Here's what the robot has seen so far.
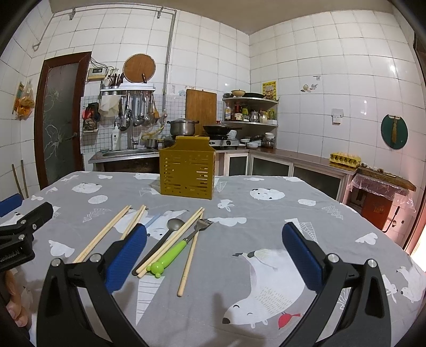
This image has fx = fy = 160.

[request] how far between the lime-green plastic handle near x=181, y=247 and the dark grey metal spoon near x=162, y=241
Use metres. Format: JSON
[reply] {"result_m": 0.04}
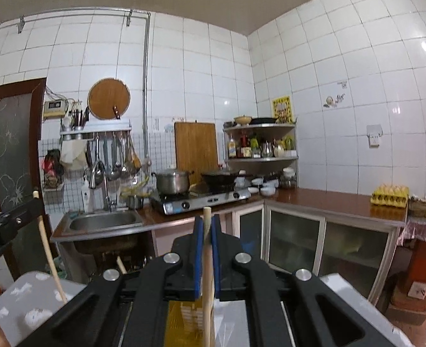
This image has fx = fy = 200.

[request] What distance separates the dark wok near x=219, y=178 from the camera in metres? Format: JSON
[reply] {"result_m": 1.52}
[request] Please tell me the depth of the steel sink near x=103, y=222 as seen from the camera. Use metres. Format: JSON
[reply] {"result_m": 1.10}
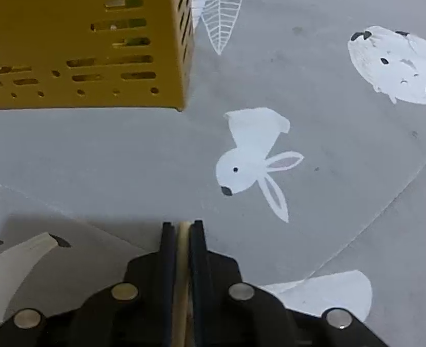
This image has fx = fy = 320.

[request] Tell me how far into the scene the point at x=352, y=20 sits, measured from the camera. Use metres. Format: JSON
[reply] {"result_m": 0.23}
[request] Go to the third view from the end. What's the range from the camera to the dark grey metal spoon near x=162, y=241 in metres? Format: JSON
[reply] {"result_m": 0.26}
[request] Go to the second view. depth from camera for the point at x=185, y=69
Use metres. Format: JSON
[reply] {"result_m": 1.74}
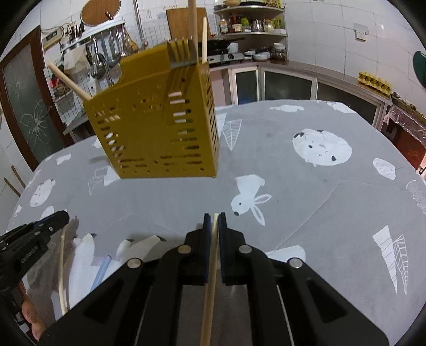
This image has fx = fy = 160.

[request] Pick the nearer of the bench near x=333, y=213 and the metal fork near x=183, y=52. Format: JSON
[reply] {"result": "metal fork"}
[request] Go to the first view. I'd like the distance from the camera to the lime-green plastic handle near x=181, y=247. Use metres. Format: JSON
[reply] {"result_m": 0.24}
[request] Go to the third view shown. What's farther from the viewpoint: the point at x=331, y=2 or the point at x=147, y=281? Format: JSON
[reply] {"result": "point at x=331, y=2"}
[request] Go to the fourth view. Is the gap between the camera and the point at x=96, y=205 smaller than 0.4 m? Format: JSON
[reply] {"result": true}
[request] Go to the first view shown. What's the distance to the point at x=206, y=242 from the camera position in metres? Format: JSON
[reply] {"result_m": 0.27}
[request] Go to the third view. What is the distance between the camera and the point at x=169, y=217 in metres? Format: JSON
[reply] {"result_m": 0.13}
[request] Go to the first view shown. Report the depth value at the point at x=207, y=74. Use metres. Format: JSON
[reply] {"result_m": 1.86}
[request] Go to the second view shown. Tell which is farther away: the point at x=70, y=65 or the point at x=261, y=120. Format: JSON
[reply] {"result": "point at x=261, y=120"}
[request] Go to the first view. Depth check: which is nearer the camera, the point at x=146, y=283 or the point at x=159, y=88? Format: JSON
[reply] {"result": "point at x=146, y=283"}
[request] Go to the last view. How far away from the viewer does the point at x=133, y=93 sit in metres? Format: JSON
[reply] {"result_m": 0.14}
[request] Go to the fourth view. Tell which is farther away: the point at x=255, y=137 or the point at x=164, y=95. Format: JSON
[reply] {"result": "point at x=255, y=137"}
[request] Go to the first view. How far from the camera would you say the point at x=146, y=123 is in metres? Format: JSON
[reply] {"result_m": 1.57}
